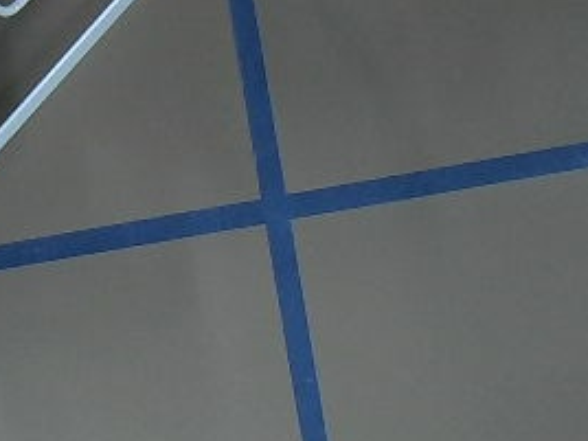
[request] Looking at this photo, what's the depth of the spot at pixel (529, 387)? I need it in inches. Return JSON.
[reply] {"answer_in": 15.9}
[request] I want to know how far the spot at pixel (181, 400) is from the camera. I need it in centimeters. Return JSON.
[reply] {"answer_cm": 40.1}
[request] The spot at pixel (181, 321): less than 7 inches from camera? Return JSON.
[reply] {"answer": false}
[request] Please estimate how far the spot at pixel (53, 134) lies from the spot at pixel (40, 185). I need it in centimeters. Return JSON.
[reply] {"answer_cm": 2.1}
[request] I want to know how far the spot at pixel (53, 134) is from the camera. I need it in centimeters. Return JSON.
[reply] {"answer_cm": 41.2}
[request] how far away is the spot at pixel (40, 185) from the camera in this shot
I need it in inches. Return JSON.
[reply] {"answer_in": 16.1}
